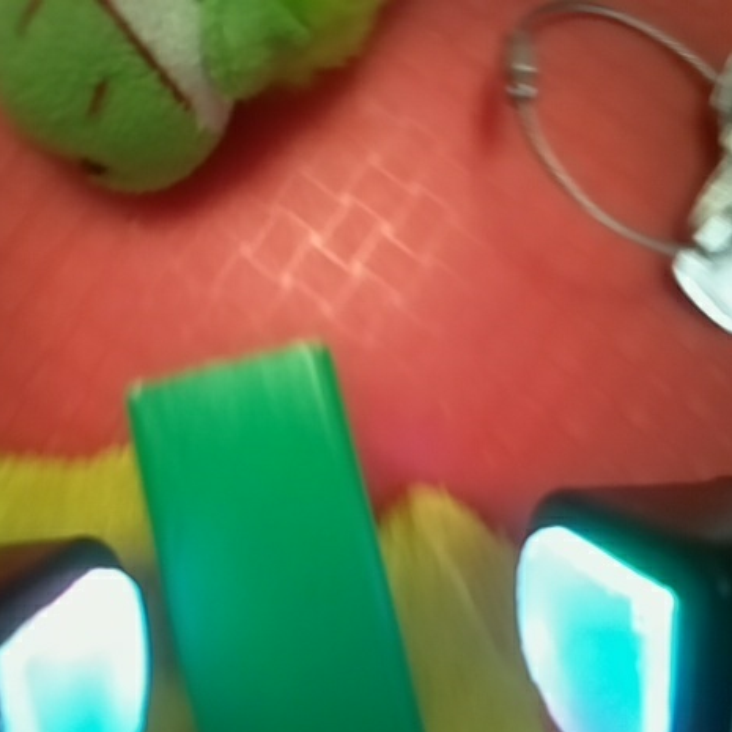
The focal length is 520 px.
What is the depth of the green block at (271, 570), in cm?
6.5
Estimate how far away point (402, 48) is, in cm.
8.6
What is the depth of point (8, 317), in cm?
8.3
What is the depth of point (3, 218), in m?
0.083
